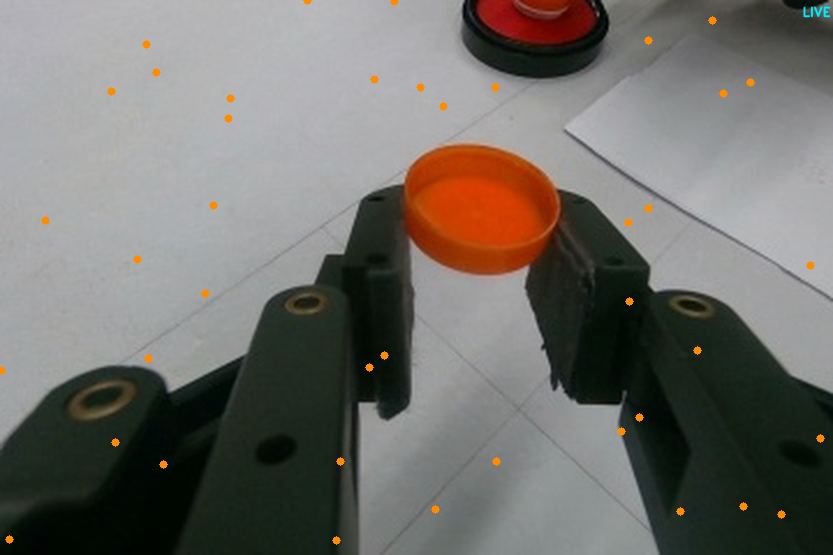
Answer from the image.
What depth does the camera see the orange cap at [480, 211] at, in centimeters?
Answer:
10.6 cm
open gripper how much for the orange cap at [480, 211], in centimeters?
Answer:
3.1 cm
